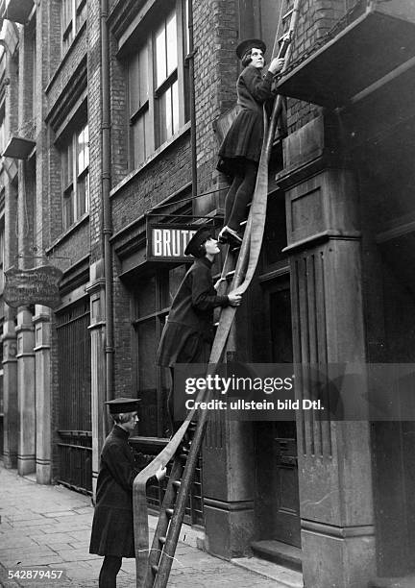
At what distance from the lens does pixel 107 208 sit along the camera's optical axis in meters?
13.1

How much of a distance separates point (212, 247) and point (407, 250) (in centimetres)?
156

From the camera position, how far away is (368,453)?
6.20m

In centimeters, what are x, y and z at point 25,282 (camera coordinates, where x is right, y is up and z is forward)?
(-355, 22, 1552)

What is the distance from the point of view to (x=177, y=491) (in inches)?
224

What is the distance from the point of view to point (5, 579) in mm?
7547

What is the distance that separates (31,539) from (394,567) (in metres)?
5.26

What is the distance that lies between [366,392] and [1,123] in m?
21.8

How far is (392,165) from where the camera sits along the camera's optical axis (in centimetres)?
636

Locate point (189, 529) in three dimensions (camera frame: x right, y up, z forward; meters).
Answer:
(-0.22, -2.91, 9.81)

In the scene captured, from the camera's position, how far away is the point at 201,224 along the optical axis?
8.80 metres

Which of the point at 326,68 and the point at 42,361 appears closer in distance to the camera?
the point at 326,68

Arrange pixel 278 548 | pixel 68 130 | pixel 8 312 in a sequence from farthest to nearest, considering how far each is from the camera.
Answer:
pixel 8 312, pixel 68 130, pixel 278 548

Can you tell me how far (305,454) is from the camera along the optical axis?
6613mm

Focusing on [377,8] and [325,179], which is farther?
[325,179]

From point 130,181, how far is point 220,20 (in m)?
3.76

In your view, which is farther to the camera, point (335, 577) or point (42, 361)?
point (42, 361)

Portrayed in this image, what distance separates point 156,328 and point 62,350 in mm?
5403

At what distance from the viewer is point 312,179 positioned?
263 inches

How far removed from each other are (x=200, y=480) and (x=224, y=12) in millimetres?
5501

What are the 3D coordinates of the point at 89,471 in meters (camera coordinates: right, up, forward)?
(-2.11, -3.19, 14.30)

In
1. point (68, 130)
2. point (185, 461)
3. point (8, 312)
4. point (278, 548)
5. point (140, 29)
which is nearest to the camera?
point (185, 461)

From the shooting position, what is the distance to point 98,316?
43.5ft
